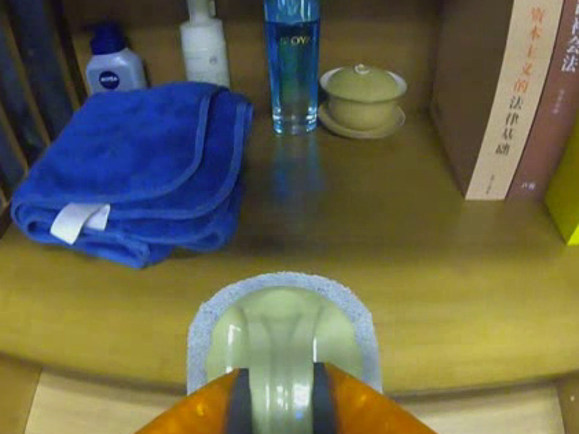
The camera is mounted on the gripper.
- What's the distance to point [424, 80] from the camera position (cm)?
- Measured from the camera, point [424, 80] is 47.7 cm away.
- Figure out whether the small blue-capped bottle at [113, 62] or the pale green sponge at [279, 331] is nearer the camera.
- Weighing the pale green sponge at [279, 331] against the small blue-capped bottle at [113, 62] for camera distance, the nearer is the pale green sponge.
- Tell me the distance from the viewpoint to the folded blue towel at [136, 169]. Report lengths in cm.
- The depth of the folded blue towel at [136, 169] is 32.9 cm.
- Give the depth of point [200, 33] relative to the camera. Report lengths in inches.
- The z-distance from the camera to point [200, 33] is 16.0 in.
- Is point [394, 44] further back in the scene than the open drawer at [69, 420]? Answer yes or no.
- Yes.
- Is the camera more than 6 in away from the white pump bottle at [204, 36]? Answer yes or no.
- Yes.
